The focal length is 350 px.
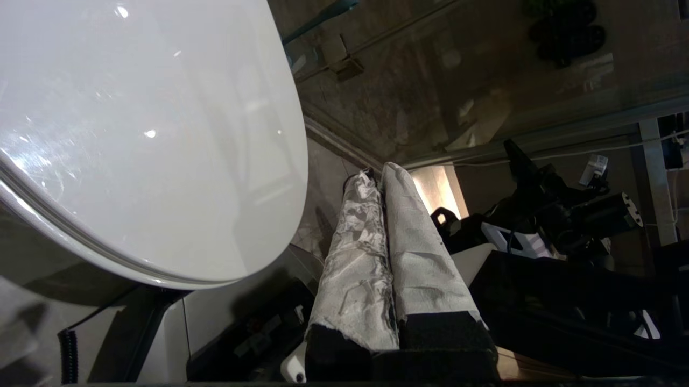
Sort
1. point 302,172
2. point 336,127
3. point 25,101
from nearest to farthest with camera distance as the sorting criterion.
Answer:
1. point 25,101
2. point 302,172
3. point 336,127

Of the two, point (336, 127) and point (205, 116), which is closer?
point (205, 116)

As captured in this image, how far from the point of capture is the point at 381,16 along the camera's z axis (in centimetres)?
73.5

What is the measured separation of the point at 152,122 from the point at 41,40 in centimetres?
11.2

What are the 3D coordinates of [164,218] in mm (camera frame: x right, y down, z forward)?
(-199, 22, 379)

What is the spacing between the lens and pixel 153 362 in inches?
19.82

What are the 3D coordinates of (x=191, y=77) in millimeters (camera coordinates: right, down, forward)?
(-187, -146, 417)

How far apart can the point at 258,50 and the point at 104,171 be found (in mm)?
259

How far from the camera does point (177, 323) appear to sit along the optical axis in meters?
0.534

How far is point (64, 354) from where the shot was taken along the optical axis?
0.598 metres

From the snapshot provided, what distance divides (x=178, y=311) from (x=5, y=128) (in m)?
0.336

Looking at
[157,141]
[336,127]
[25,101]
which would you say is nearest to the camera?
[25,101]

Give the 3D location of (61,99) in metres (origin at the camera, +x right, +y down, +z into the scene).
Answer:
(-0.270, -0.093, 0.325)

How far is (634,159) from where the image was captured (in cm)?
107.5

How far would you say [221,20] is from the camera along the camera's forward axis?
0.453 meters

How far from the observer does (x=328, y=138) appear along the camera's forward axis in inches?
42.04

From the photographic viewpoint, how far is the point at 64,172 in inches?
12.68

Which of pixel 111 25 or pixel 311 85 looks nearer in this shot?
pixel 111 25

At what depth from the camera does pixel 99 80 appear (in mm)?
349

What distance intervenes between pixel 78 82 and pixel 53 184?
0.337 ft

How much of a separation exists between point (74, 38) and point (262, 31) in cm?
23.0

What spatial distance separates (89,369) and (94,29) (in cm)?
57.5

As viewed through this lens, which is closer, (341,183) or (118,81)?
(118,81)
